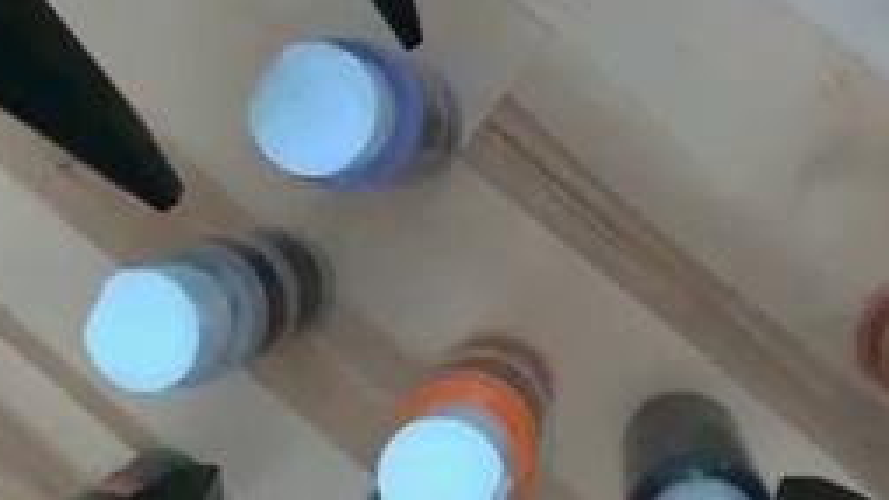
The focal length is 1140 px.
Q: The white-capped paint bottle seen at (197, 305) sits toward which compass direction, east or west, if this photo was taken with the camera level and looking north?
A: west
Q: If the image were displayed upside down on a monitor, which of the white cap seen at (320, 110) or the white-capped paint bottle seen at (197, 305) would a viewer see further up the screen?
A: the white-capped paint bottle
